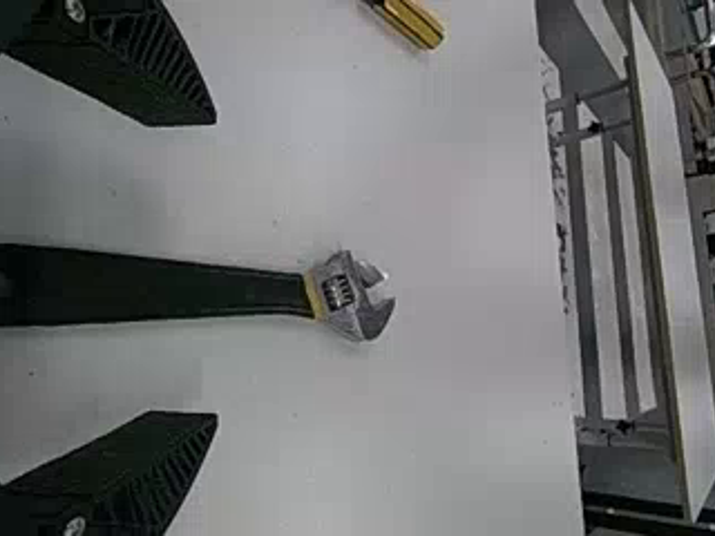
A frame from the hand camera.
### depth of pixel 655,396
380.2 centimeters

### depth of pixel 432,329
33.2 centimeters

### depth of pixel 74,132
18.1 centimeters

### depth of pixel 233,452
21.1 centimeters

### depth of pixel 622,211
381.6 centimeters

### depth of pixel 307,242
25.7 centimeters

